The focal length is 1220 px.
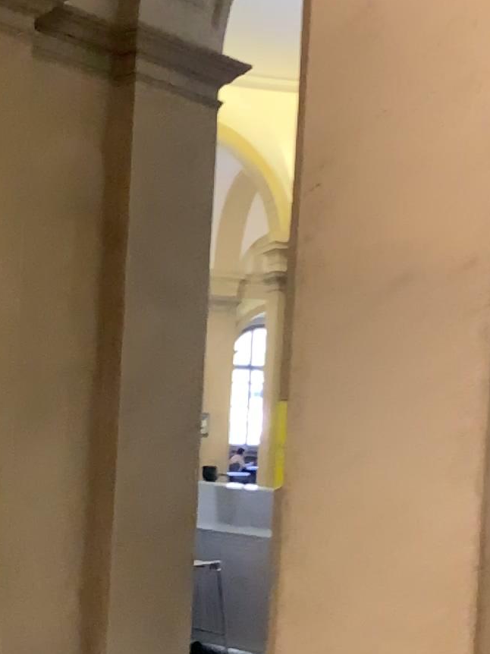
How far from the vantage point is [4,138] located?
4.71m

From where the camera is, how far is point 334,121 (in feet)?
9.44

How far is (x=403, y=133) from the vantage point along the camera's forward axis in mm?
2744

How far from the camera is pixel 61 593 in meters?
4.85

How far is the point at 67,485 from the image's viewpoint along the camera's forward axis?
4938 mm

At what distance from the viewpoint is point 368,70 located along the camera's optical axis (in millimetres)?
2829

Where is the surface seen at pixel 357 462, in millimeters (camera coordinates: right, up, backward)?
(255, -308, -2749)

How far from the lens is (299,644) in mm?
2785

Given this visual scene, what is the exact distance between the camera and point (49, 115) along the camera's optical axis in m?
4.96

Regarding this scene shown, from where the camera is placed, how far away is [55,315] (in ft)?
16.3
